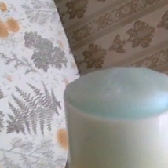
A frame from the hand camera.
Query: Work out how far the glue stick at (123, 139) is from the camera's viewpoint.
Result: Maybe 5.3 centimetres.
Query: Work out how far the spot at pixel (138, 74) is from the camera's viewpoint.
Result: Maybe 6.1 centimetres.
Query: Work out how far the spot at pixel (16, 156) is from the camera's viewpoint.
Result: Maybe 49.6 centimetres.
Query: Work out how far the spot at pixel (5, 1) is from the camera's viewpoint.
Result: Maybe 60.7 centimetres.
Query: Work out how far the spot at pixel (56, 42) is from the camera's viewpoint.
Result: Maybe 70.5 centimetres.
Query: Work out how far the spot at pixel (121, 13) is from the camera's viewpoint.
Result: Maybe 74.0 centimetres.
